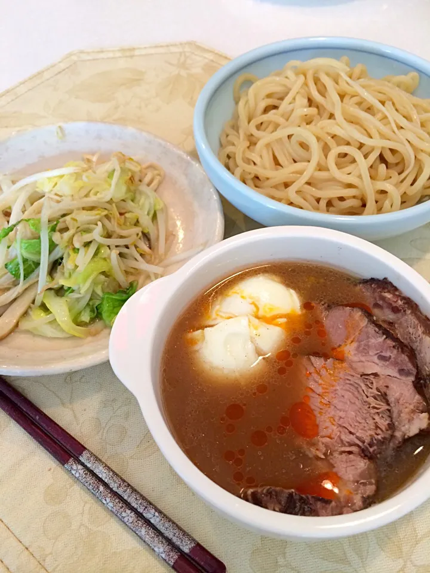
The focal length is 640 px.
The maximum extent of the bowl handle is roughly 5.4 cm.
